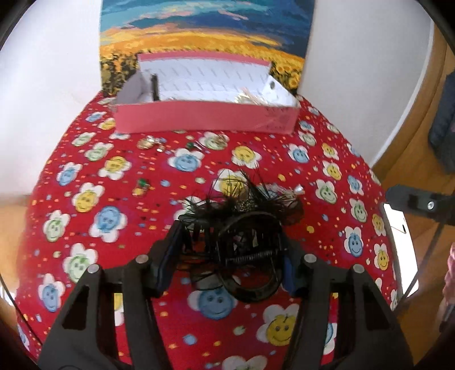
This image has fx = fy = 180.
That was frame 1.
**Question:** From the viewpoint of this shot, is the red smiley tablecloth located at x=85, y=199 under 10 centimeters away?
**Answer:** no

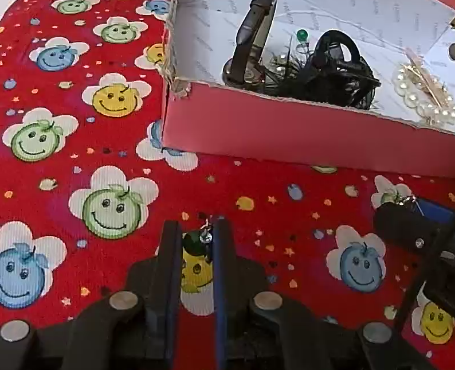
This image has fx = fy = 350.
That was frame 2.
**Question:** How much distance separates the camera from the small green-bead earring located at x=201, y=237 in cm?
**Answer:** 15.5 centimeters

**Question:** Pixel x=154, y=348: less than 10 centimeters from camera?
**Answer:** yes

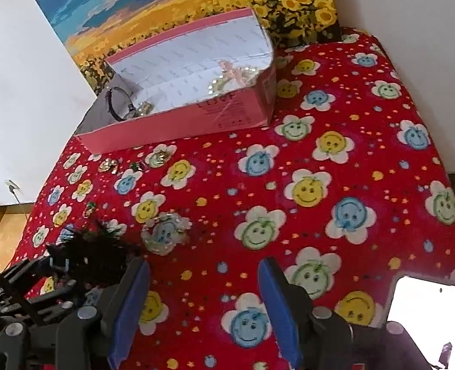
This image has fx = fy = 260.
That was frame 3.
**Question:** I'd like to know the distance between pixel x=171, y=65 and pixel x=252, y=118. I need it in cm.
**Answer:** 22.1 centimeters

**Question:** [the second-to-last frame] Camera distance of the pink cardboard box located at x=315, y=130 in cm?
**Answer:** 17.0 centimeters

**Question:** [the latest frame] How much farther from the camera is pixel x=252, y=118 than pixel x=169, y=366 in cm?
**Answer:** 10.8 centimeters

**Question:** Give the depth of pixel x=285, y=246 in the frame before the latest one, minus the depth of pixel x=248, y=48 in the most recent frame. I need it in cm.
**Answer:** -18.5 centimeters

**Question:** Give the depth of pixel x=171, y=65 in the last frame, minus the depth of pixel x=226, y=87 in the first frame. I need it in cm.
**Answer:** 5.7 centimeters

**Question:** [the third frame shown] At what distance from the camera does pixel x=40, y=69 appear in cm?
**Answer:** 49.9 centimeters

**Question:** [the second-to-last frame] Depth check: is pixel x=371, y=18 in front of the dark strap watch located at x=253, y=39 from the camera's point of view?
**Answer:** no

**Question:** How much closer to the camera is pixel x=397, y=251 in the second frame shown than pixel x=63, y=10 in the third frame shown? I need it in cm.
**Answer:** 15.5 centimeters

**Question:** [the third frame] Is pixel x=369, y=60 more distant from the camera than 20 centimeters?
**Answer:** yes

